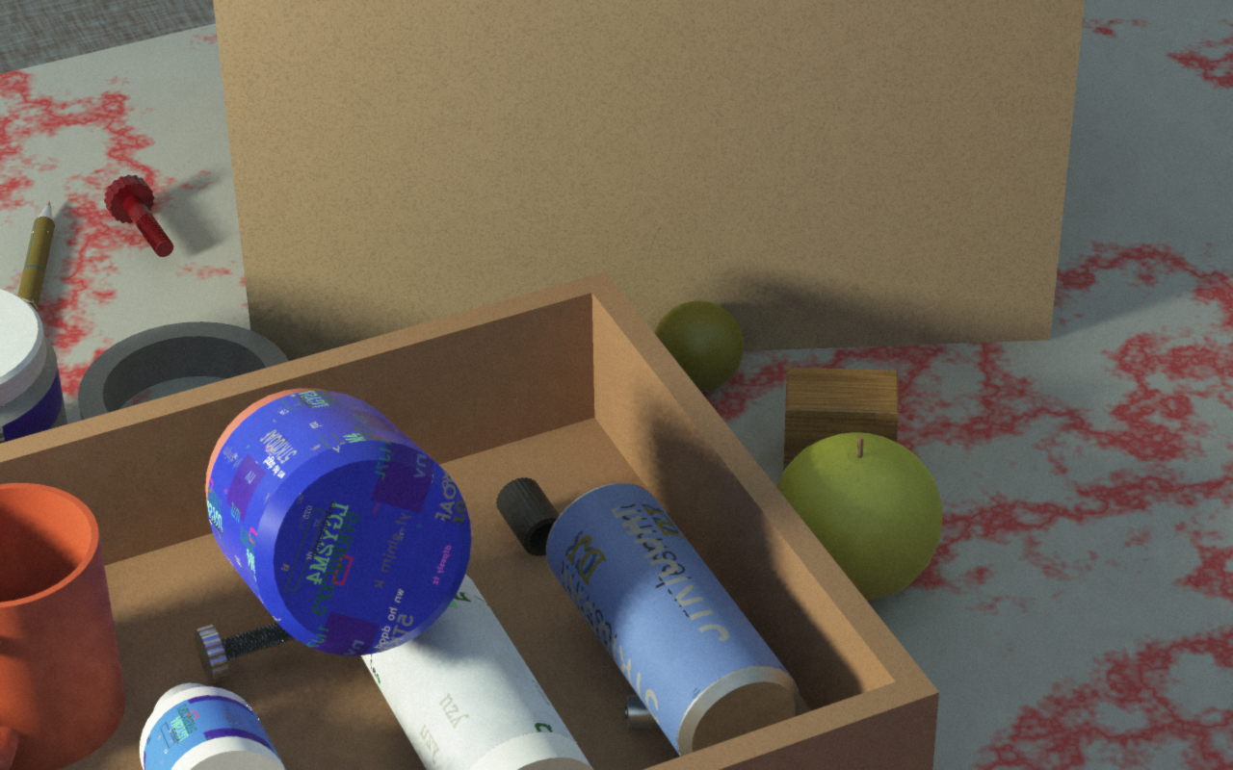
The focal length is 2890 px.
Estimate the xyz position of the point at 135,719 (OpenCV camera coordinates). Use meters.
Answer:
(-0.198, 0.137, 1.185)

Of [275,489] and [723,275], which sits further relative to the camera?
[723,275]

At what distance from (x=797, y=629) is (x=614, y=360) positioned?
176 millimetres

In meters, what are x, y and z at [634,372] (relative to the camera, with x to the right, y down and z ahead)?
(0.008, -0.006, 1.269)

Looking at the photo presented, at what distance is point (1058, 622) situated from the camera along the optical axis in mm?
1229

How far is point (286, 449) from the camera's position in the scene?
110.5 cm

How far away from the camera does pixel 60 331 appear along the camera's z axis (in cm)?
139.8

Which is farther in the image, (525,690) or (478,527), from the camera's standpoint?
(478,527)

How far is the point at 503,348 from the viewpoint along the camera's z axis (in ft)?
4.225

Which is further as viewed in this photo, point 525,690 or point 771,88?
point 771,88

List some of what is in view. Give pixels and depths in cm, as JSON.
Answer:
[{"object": "bolt", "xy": [136, 209], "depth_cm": 145.0}, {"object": "bottle", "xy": [472, 696], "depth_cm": 111.6}]

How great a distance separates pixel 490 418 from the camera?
4.293 feet

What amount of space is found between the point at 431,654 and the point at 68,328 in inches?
13.85

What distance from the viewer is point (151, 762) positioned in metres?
1.100

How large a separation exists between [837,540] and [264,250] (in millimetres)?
313

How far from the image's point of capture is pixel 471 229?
1328mm

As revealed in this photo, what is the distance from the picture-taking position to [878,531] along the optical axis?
119.7 centimetres

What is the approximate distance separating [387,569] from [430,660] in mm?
54
